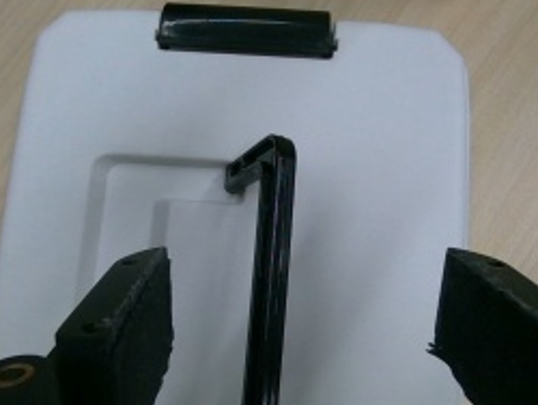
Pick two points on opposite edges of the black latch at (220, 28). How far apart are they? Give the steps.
Real span ≈ 6.9 cm
Endpoints: (158, 25), (334, 35)
Apparent span = √((334 - 158)² + (35 - 25)²) = 176 px
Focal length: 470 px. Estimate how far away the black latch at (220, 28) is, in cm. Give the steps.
Distance from the camera = focal length × real span / apparent span = 470 × 6.9 / 176 = 18.4 cm
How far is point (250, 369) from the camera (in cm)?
13.0
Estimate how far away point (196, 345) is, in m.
0.17
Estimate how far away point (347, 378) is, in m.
0.17
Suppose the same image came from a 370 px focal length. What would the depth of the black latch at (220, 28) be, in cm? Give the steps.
Distance from the camera = focal length × real span / apparent span = 370 × 6.9 / 176 = 14.5 cm
